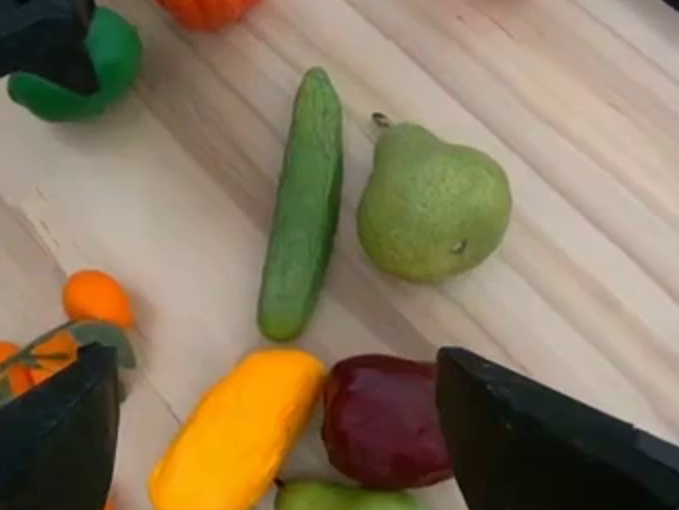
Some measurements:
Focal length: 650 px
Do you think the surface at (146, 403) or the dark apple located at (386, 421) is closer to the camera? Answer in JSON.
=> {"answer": "dark apple located at (386, 421)"}
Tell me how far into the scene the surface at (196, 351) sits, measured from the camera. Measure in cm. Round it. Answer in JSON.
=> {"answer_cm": 38}
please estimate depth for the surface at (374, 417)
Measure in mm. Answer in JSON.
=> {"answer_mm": 321}
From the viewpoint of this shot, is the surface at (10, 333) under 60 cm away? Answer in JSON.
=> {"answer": true}
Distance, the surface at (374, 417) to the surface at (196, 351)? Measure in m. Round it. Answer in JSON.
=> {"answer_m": 0.12}
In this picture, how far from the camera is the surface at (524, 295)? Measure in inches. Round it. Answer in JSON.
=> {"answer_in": 16}
